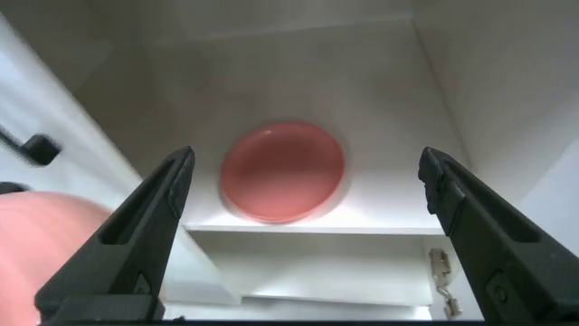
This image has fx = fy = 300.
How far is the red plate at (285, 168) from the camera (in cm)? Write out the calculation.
Physical size ~ 15.7 cm
Endpoints: (236, 208), (329, 134)
Apparent size = sqrt((329 - 236)**2 + (208 - 134)**2) = 119 px
Distance = focal length * physical size / apparent size = 300 * 15.7 / 119 = 39.6 cm
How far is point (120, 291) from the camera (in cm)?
6.7
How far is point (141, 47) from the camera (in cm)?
66.4
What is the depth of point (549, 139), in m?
0.231
